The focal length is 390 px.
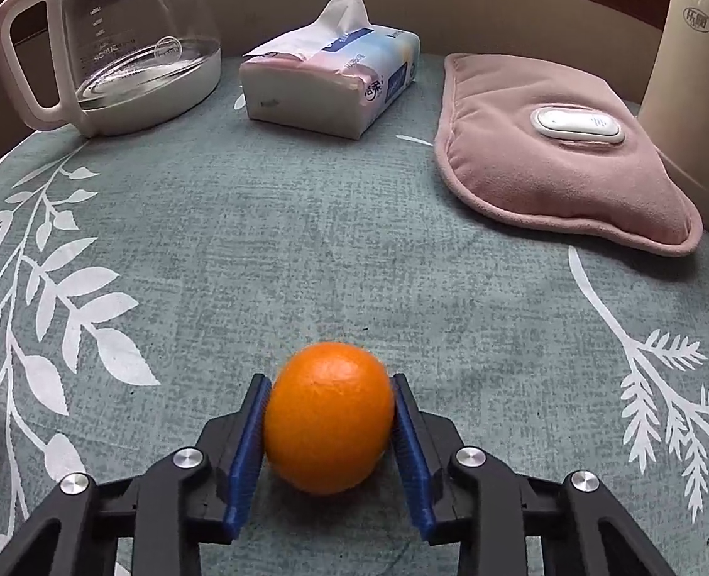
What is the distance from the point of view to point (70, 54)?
20.6 cm

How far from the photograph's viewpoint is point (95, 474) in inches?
4.08

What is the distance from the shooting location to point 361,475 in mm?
99

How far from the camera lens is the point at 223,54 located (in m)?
0.406

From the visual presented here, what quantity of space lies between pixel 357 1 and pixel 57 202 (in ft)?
0.904

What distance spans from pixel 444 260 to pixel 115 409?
0.148m

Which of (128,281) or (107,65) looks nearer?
(128,281)

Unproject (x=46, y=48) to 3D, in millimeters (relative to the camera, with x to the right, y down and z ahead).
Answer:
(-461, -373, 362)

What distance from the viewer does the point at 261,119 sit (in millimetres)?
250

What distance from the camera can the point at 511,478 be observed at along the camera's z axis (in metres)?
0.071

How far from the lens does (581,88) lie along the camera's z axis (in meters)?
0.214

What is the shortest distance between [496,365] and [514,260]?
5.4cm

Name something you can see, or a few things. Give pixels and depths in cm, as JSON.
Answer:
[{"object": "kettle", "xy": [123, 34], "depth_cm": 22.5}]

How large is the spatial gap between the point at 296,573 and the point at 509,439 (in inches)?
3.19

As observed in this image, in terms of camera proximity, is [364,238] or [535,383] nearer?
[535,383]

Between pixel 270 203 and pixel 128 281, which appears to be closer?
pixel 128 281

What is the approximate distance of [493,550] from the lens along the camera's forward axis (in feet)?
0.172

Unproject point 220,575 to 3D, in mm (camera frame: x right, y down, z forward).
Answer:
(-39, 87, 88)
